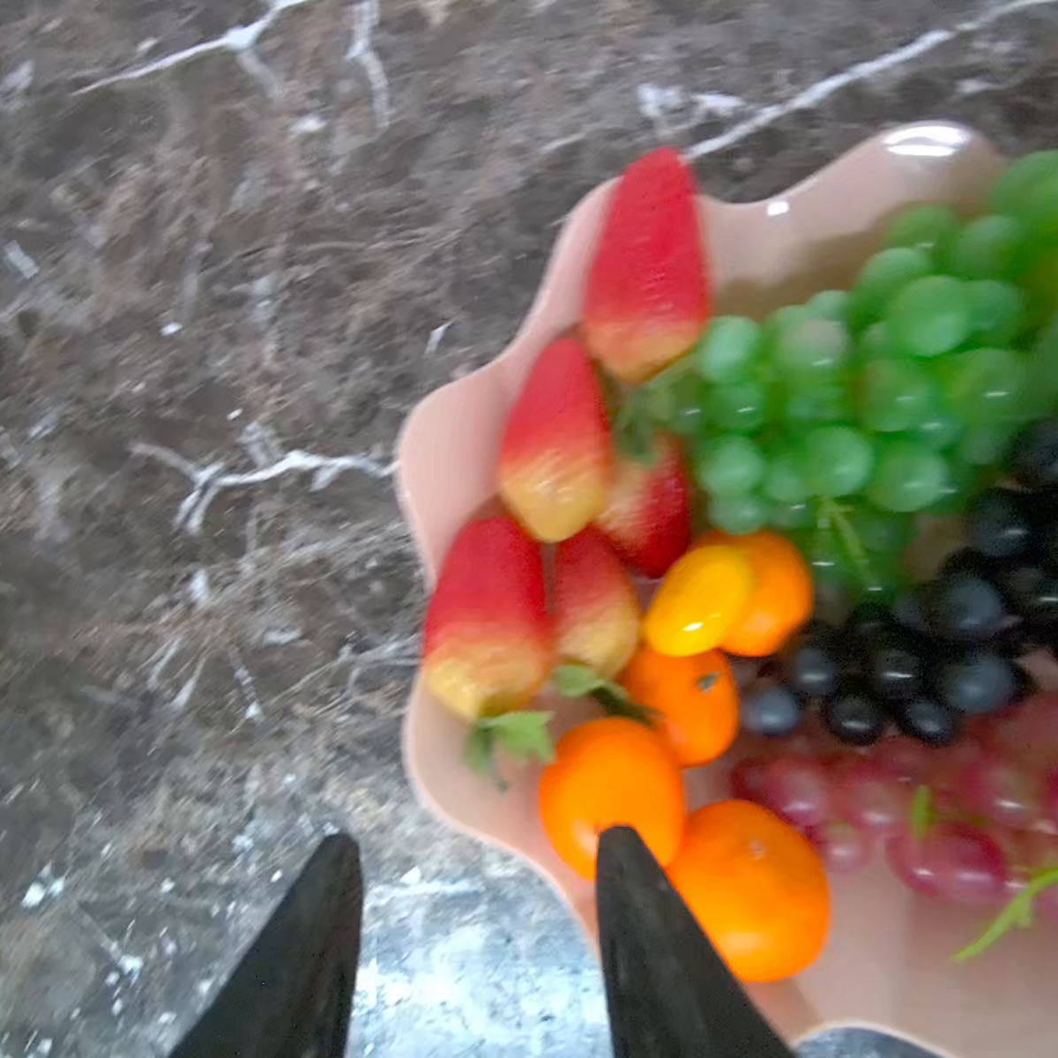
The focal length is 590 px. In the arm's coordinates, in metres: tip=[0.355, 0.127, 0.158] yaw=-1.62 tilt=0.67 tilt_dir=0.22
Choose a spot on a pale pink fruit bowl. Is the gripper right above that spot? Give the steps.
Pale pink fruit bowl: pixel (439, 448)
Spot straight below the gripper: (528, 765)
Gap right in the picture ≈ -0.028 m
Gap up in the picture ≈ 0.091 m
Picture right, in the arm's axes = (cos(yaw), sin(yaw)) = (cos(-1.62), sin(-1.62)) = (-0.049, -0.999)
Picture up, in the arm's axes = (-sin(yaw), cos(yaw)) = (0.999, -0.049)
Move = gap right × picture right + gap up × picture up = -0.028 × (-0.049, -0.999) + 0.091 × (0.999, -0.049) = (0.092, 0.024) m
New position = tip + move = (0.355, 0.127) + (0.092, 0.024) = (0.447, 0.151) m
Length of the move = √(0.092² + 0.024²) = 0.095 m
Lined up (within 0.02 m)? 0.095 ≥ 0.02, so no
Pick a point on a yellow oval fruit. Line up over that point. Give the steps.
Yellow oval fruit: pixel (697, 600)
Spot straight below the gripper: (528, 765)
Gap right in the picture ≈ 0.051 m
Gap up in the picture ≈ 0.044 m
Picture right, in the arm's axes = (cos(yaw), sin(yaw)) = (cos(-1.62), sin(-1.62)) = (-0.049, -0.999)
Picture up, in the arm's axes = (-sin(yaw), cos(yaw)) = (0.999, -0.049)
Move = gap right × picture right + gap up × picture up = 0.051 × (-0.049, -0.999) + 0.044 × (0.999, -0.049) = (0.041, -0.053) m
New position = tip + move = (0.355, 0.127) + (0.041, -0.053) = (0.396, 0.074) m
Length of the move = √(0.041² + (-0.053)²) = 0.067 m
Lined up before moving (within 0.02 m)? 0.067 ≥ 0.02, so no
